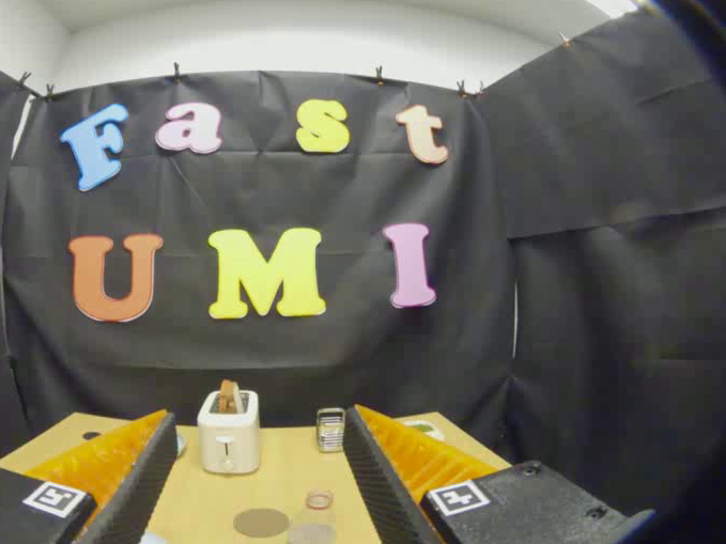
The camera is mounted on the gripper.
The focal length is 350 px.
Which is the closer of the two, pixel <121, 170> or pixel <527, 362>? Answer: pixel <121, 170>
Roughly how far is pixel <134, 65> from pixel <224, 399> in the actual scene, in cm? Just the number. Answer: 160.1
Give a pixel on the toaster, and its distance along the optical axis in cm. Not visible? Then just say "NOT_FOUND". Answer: <229, 433>, 58.0 cm
